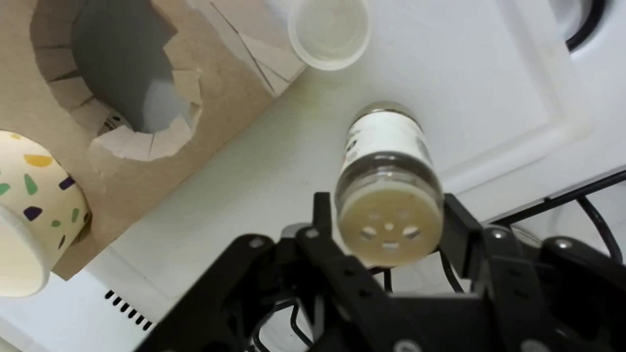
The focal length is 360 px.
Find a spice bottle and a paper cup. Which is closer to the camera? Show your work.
Spice bottle: at (389, 183), depth ≈ 14.1 cm
Paper cup: at (46, 195), depth ≈ 18.4 cm
Depths: 14.1 < 18.4
Answer: spice bottle
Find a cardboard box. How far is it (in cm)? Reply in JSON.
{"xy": [214, 127], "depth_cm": 17.3}
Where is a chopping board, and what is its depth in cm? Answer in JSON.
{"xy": [274, 166], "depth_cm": 26.4}
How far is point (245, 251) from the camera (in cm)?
11.2
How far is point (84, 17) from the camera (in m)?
0.229
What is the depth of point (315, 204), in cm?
14.8
